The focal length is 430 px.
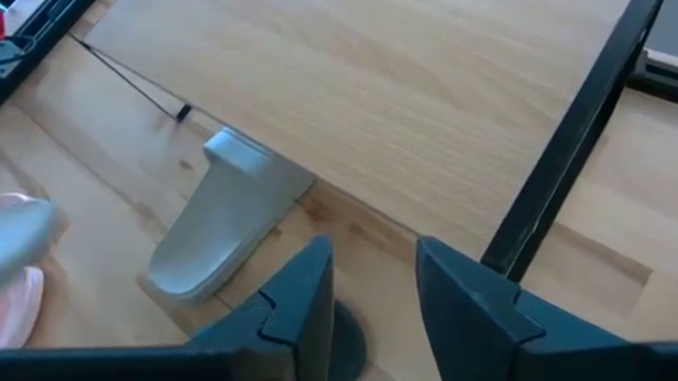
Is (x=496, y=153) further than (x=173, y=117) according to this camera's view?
No

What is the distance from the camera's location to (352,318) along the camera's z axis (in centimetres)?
35.6

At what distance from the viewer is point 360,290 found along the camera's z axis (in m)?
0.382

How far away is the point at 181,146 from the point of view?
0.504 metres

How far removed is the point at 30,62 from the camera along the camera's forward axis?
2.127 ft

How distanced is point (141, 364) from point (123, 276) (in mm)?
479

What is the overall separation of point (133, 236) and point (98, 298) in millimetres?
72

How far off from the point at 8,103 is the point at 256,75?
21.65 inches

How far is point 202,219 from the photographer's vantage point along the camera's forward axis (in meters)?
0.436

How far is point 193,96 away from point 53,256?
1.055 ft

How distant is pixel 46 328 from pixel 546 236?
507 millimetres

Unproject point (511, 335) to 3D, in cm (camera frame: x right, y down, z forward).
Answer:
(2.4, 2.0, 6.0)

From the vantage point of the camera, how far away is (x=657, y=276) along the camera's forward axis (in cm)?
31.9

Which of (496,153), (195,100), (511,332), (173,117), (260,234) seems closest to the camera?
(511,332)

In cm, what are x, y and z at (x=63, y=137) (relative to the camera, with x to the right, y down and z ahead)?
(-36.6, -7.0, 57.1)

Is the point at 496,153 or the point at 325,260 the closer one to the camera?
the point at 325,260

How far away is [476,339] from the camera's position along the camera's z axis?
0.232ft

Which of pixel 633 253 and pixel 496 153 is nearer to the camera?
pixel 496 153

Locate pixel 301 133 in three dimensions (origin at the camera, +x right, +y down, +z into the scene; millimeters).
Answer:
(-23, -35, 266)

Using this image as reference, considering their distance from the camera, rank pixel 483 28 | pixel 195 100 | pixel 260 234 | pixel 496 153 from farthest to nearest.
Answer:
pixel 260 234 → pixel 195 100 → pixel 483 28 → pixel 496 153

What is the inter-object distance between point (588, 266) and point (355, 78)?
0.237 m

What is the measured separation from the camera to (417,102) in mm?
245

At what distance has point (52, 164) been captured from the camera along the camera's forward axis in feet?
1.828
